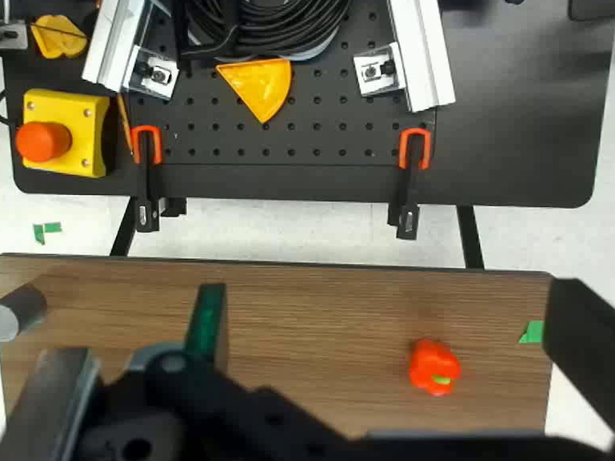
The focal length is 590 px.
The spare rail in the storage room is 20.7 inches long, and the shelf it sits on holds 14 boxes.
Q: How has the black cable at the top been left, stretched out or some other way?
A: Coiled in loops
Q: Judging by depth only, is the spot at (541, 266) nearer to the viewer than the spot at (436, 37)? Answer yes or no.
A: No
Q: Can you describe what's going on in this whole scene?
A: The view looks down on a brown wood-grain surface with a red-orange pepper on it, next to a black perforated table holding coiled cable, metal rails, orange-tipped clamps and a yellow box with a red-orange button. A pale floor with bits of green tape shows between and around them. Dark, blurry gripper parts cover the bottom of the picture.
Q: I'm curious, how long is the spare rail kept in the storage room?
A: The spare rail in the storage room is 20.7 inches long.
Q: please estimate depth for the spot at (516, 222)
In centimetres, please. Round it.
A: ~128cm
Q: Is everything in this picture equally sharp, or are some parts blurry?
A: The gripper parts along the bottom edge are blurry, while the surfaces farther away look clearer.
Q: What's the distance from my viewpoint to the pepper at pixel (431, 363)? In centimetres, please. Round it.
A: ~60cm
